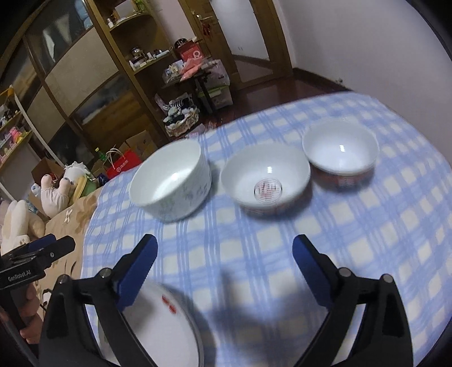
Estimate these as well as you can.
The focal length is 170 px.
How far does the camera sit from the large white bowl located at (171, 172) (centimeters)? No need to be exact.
Estimated at 35 cm.
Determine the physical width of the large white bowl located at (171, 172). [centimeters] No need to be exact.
It measures about 12 cm.
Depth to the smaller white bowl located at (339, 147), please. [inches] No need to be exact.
Around 9 in.
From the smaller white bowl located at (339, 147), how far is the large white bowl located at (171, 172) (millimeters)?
Around 313 mm, point to point.
